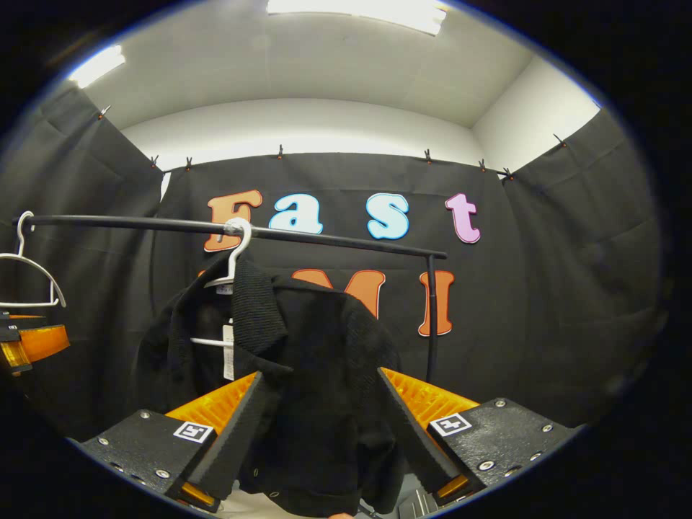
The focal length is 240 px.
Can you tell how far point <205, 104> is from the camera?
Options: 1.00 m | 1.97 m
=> 1.97 m
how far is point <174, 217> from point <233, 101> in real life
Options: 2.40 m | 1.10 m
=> 2.40 m
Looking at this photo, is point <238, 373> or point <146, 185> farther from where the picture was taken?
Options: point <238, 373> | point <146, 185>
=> point <146, 185>
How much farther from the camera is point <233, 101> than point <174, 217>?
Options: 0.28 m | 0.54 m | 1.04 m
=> 1.04 m
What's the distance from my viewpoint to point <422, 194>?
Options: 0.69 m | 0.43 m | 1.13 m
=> 1.13 m
